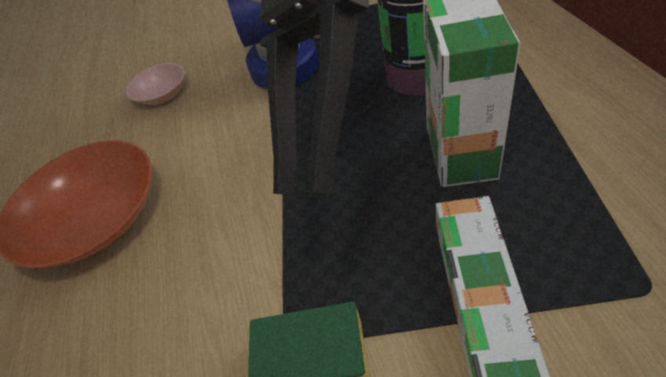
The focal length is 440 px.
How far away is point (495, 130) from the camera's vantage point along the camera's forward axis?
0.418 metres

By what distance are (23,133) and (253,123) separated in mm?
391

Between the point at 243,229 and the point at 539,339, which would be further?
the point at 243,229

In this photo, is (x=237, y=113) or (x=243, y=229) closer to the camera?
(x=243, y=229)

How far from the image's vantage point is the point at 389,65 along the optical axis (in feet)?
1.878

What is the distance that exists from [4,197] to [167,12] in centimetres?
47.4

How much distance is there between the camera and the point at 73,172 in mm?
580

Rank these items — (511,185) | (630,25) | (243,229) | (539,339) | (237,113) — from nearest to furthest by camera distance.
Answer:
(539,339) → (511,185) → (243,229) → (237,113) → (630,25)

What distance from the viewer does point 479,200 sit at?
41.0 centimetres

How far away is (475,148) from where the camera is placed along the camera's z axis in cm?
43.5

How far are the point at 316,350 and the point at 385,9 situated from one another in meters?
0.379

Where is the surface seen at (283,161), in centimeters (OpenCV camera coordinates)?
(-3.7, -2.0, 33.0)

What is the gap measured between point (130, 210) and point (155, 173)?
0.064m

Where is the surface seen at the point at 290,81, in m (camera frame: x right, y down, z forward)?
(-0.033, -0.084, 0.346)

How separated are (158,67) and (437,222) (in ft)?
1.713

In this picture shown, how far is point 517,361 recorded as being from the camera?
317 millimetres

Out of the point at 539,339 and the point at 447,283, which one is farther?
the point at 447,283

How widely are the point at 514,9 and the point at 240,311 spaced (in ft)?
1.918

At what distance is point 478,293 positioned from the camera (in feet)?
1.161

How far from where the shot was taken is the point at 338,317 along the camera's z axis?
1.208 ft

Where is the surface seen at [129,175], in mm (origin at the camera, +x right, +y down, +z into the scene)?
(-262, -17, 571)

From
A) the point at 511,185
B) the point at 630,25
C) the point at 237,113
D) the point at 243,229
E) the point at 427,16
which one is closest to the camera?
the point at 427,16

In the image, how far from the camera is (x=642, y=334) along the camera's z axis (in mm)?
353
